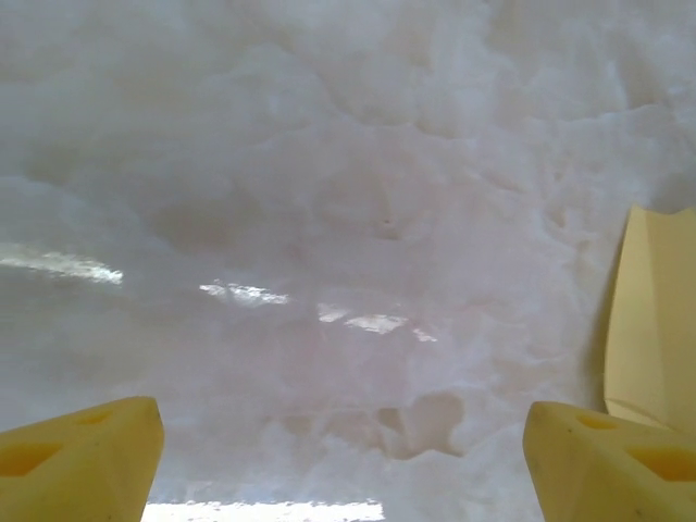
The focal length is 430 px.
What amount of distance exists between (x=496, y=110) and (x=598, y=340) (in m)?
0.120

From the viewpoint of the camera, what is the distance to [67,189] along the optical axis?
121 mm

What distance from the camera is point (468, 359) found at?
0.577 ft

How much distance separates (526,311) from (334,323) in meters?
0.090

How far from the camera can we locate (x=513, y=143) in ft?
0.593

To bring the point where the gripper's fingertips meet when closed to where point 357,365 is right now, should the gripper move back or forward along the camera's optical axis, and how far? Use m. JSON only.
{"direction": "forward", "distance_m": 0.064}

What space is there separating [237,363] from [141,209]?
57 mm

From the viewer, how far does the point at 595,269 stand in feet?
0.662

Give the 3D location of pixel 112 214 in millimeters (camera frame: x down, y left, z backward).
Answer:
(-15, 68, -126)

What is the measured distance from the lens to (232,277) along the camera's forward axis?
0.458 ft

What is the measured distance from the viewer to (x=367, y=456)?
16.0cm

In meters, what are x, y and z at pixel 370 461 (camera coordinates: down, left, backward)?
(0.074, -0.011, -0.161)

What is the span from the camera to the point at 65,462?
2.56 inches

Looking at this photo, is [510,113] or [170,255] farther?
[510,113]

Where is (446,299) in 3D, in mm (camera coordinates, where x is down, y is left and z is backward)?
(14, -42, -171)

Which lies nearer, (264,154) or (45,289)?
(45,289)

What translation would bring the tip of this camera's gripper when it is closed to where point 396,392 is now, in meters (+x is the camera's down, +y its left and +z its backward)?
(0.015, -0.020, -0.070)

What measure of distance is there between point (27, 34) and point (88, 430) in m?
0.110

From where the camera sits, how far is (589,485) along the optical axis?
0.236 ft

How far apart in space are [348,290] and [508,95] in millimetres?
108

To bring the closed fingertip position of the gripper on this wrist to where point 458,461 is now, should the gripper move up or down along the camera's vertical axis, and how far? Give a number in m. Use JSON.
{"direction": "down", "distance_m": 0.047}

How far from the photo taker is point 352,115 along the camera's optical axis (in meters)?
0.153

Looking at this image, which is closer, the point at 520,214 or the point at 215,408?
the point at 215,408

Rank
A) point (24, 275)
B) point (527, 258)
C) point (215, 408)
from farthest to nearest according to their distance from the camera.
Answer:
1. point (527, 258)
2. point (215, 408)
3. point (24, 275)

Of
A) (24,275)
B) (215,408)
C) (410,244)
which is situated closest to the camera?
(24,275)

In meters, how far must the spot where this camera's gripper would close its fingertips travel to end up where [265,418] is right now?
0.061

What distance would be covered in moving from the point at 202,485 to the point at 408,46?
171 mm
